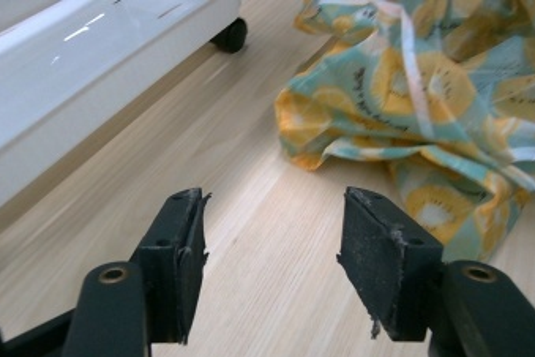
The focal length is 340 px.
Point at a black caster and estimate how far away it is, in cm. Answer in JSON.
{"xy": [228, 40], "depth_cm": 34.3}
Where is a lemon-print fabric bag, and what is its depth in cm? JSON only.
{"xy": [439, 90], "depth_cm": 18.4}
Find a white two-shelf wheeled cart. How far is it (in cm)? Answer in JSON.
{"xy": [21, 63], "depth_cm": 30.9}
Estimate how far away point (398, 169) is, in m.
0.229
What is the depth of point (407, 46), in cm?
19.2
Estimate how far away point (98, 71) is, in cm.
22.3
